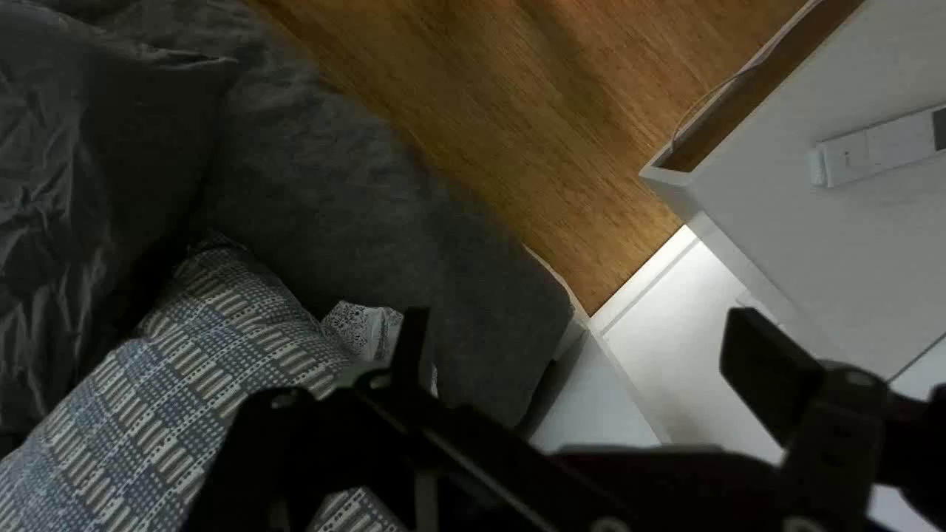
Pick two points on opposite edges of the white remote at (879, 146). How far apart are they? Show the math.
Real size ≈ 4.3 cm
Edge pixels: (873, 125), (887, 169)
Apparent size = sqrt((887 - 873)^2 + (169 - 125)^2) = 46 px
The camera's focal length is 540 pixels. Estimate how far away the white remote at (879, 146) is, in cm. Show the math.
Depth = focal length * real size / apparent size = 540 * 4.3 / 46 = 50.5 cm
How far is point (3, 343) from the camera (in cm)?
56.3
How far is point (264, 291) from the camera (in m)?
0.621
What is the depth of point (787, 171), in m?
0.500
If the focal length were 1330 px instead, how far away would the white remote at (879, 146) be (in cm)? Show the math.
Depth = focal length * real size / apparent size = 1330 * 4.3 / 46 = 124.3 cm
